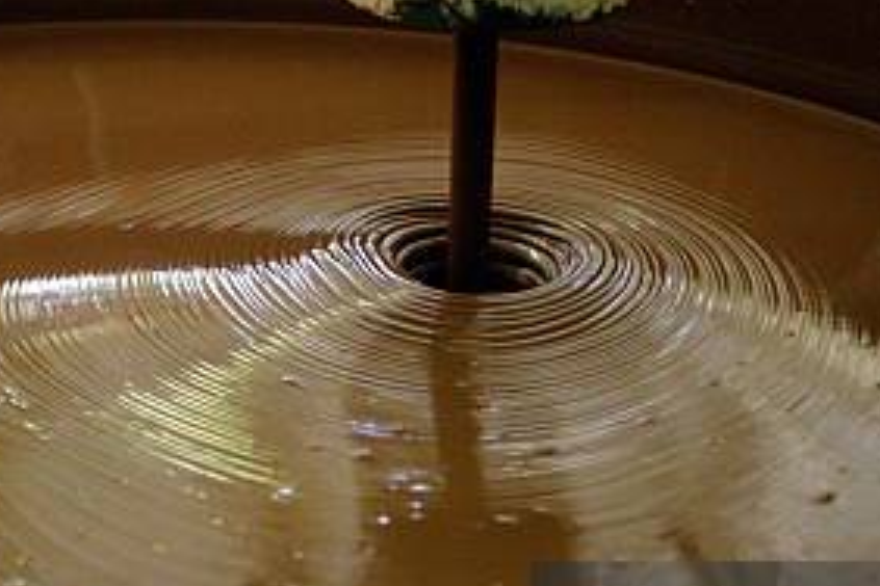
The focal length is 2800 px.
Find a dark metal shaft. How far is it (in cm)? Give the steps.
Location: (472, 157)
Edge pixels: (466, 288), (479, 26)
Apparent span = √((479 − 466)² + (288 − 26)²) = 262 px
Physical span ≈ 15.0 cm
Distance from the camera = focal length × physical span ÷ apparent span = 2800 × 15.0 ÷ 262 = 160.3 cm
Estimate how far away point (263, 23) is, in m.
2.120
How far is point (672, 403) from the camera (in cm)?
147.4
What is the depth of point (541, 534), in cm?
136.1
